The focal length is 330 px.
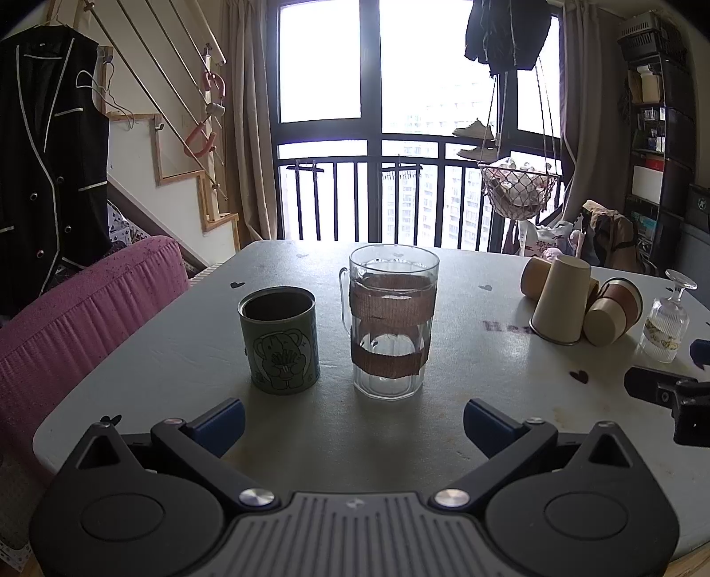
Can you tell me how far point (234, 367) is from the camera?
1.127 ft

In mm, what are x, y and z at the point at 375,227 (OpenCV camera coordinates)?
(140, -630, 2130)

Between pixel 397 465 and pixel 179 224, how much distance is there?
1.135 m

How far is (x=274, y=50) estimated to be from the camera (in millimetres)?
1611

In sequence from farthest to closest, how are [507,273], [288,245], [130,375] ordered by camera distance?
[288,245], [507,273], [130,375]

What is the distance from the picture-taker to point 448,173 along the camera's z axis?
1.845 m

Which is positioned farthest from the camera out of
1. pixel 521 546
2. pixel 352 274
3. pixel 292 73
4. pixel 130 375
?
pixel 292 73

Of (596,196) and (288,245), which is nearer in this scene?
(288,245)

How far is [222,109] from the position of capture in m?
1.008

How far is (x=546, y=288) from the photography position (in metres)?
0.380

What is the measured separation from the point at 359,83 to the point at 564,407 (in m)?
2.149

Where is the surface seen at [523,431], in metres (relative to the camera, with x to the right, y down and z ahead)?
(0.053, 0.034, 0.089)

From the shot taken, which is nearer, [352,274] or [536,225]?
[352,274]

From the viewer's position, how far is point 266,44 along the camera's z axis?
1.560 metres

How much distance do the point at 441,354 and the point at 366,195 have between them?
1884 millimetres

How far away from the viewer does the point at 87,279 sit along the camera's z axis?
571mm

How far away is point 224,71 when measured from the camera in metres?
1.500

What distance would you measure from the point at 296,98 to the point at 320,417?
2.215 metres

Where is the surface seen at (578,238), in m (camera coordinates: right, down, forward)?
(1.160, -0.440, 1.386)

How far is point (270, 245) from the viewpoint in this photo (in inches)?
29.20

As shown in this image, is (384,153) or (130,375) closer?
(130,375)

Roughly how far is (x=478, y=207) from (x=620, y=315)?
1.796 m

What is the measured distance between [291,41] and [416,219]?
60.79 inches
